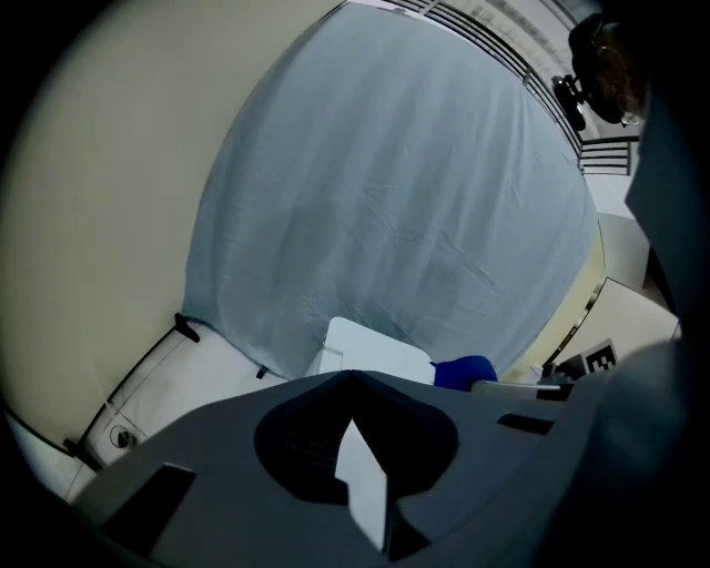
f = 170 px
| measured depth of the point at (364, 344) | 0.478 meters |
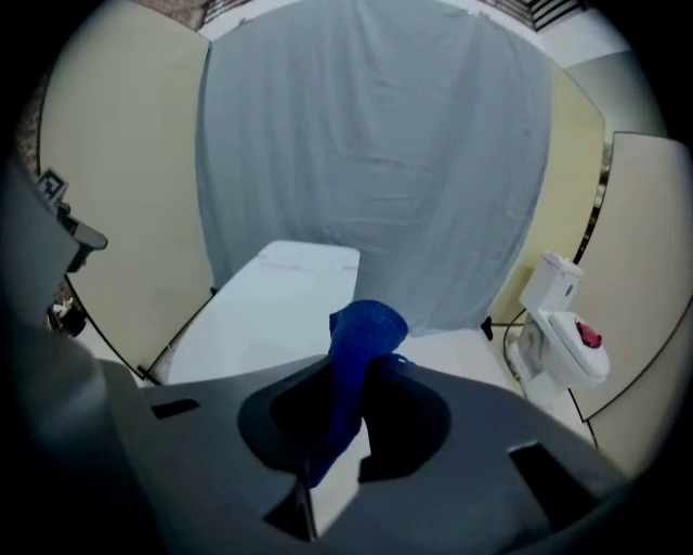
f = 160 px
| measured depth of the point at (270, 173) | 0.668 meters |
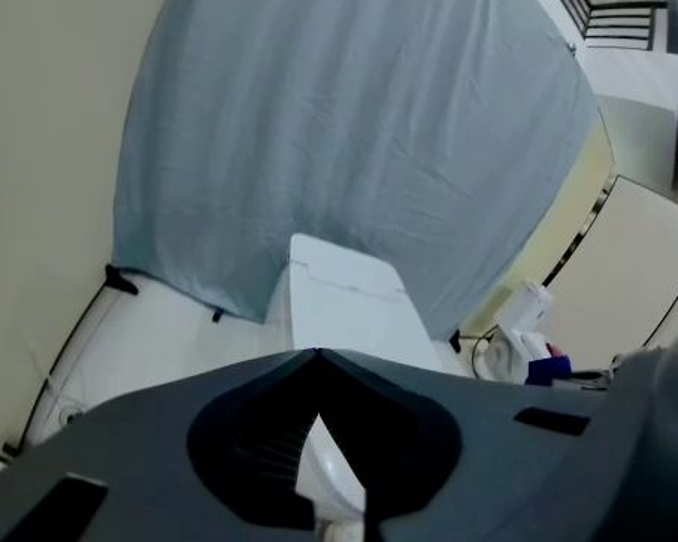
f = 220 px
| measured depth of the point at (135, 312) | 0.645 meters |
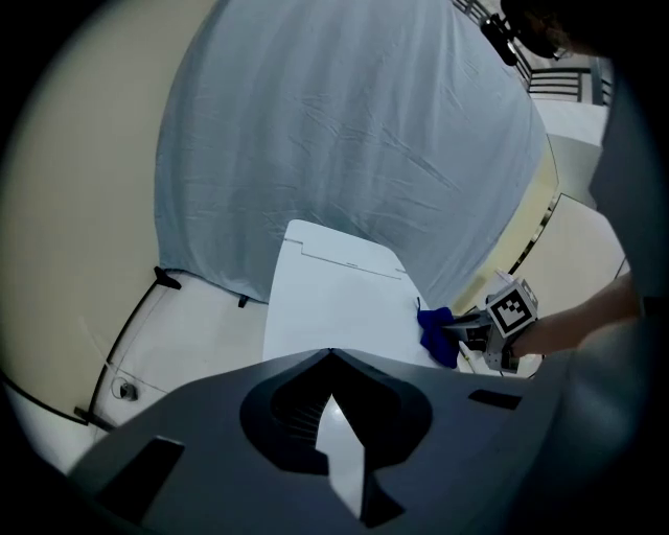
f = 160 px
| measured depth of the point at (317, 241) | 0.455 meters |
